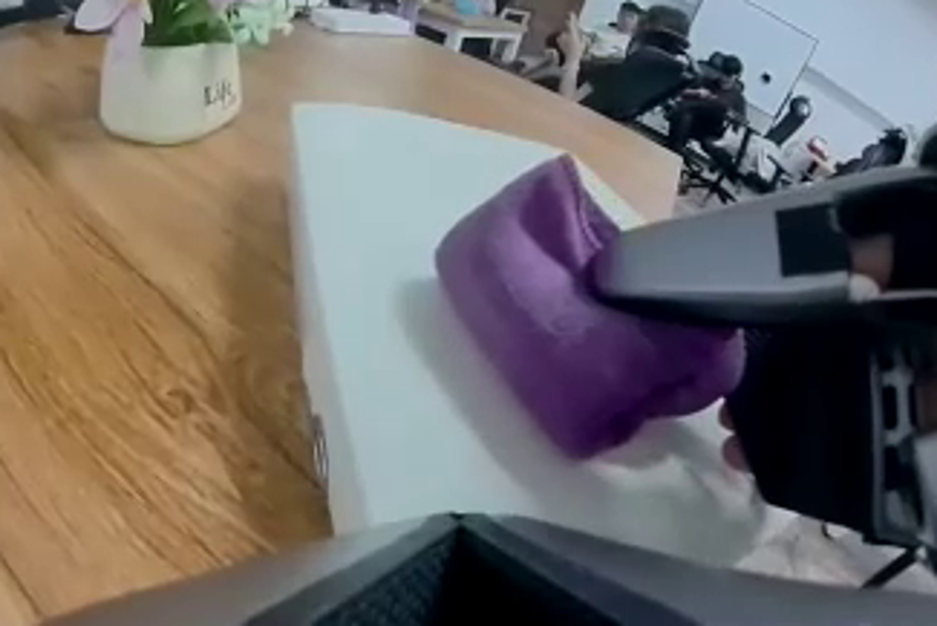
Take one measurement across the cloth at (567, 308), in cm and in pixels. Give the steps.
True size ~ 9.4 cm
Opposite edges: (473, 211), (671, 416)
Size in pixels = sqrt((671 - 473)**2 + (416 - 211)**2) = 285 px
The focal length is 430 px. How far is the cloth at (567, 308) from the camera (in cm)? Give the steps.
Depth = focal length * true size / size in pixels = 430 * 9.4 / 285 = 14.2 cm
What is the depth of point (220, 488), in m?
0.15
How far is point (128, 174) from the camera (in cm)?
27.0
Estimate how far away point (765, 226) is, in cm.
9.9
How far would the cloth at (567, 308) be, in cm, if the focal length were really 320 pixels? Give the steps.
Depth = focal length * true size / size in pixels = 320 * 9.4 / 285 = 10.6 cm
